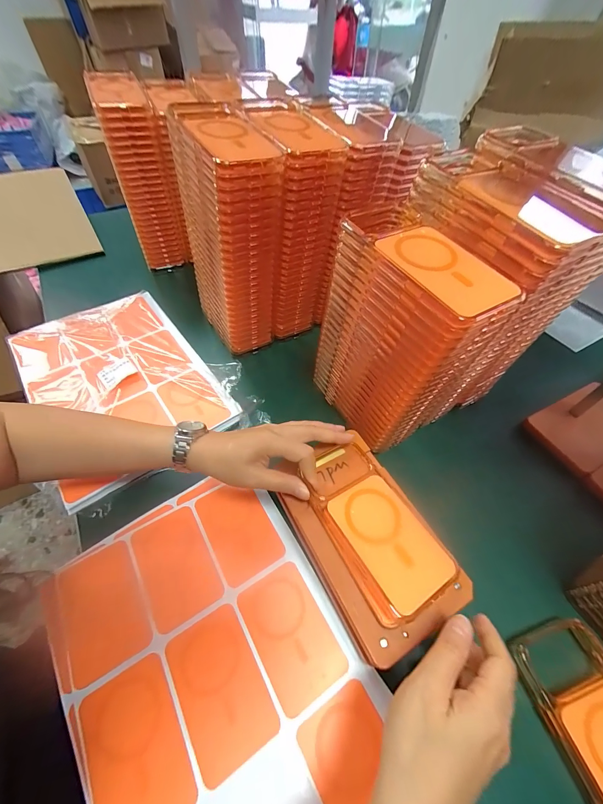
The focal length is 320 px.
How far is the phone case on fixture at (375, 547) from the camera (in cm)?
31.0
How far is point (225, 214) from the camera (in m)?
0.41
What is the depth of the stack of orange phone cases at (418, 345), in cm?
36.4
